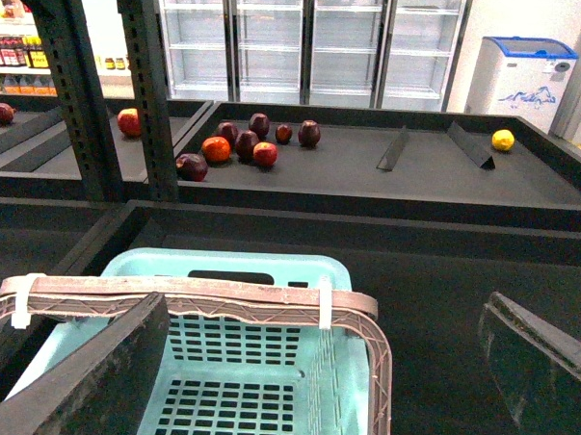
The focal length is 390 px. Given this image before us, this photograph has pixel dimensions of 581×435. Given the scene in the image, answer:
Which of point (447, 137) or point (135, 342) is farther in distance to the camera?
point (447, 137)

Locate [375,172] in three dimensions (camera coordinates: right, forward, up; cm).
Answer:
(25.5, 116.3, 13.5)

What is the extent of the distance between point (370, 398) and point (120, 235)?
2.082 ft

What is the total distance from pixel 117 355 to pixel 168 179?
0.780 m

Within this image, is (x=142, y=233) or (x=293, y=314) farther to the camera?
(x=142, y=233)

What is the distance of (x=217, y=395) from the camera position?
0.504 metres

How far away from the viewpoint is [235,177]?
1.112 metres

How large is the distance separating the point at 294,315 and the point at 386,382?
0.238 feet

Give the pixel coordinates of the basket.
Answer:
(230, 267)

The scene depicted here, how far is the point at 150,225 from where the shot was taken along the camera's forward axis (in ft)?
2.669

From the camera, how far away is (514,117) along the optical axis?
1.470m

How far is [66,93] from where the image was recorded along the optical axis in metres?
0.723

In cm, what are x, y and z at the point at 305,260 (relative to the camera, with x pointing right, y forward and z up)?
(1.8, 45.4, -5.1)

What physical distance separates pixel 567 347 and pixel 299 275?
1.277 feet

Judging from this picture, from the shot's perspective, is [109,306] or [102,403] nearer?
[102,403]

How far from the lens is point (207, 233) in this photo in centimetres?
82.7

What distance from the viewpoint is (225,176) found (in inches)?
44.03

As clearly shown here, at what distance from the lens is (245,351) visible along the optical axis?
0.511 m
